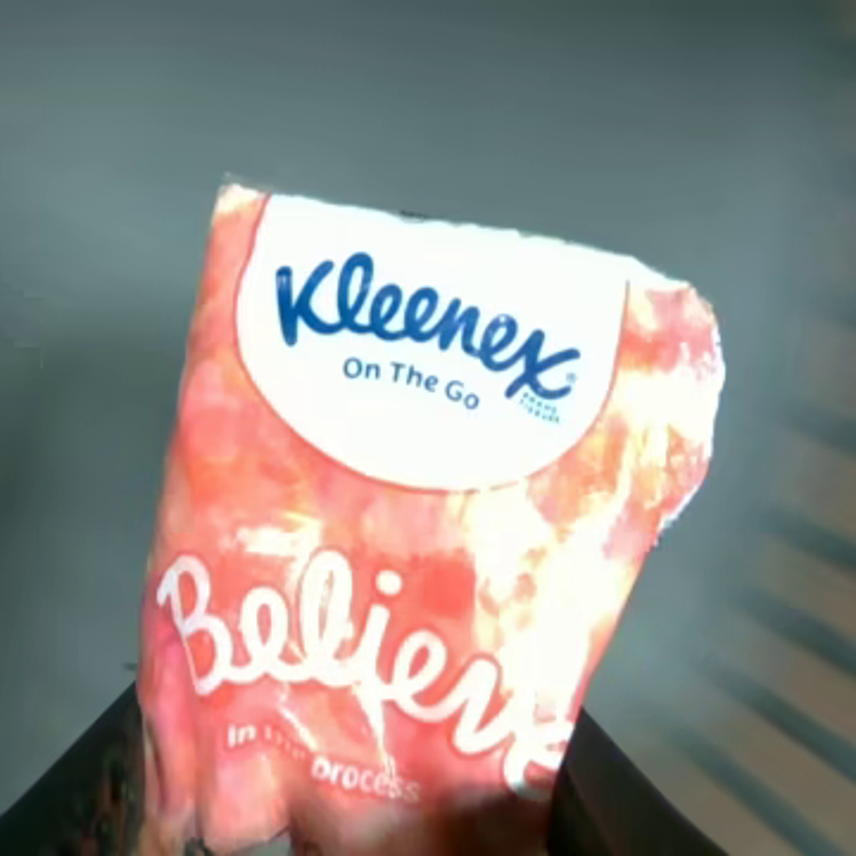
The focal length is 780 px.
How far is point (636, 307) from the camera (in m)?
0.075
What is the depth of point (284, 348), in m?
0.077
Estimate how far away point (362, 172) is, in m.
0.212
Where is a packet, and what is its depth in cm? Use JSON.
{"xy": [438, 455], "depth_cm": 7.4}
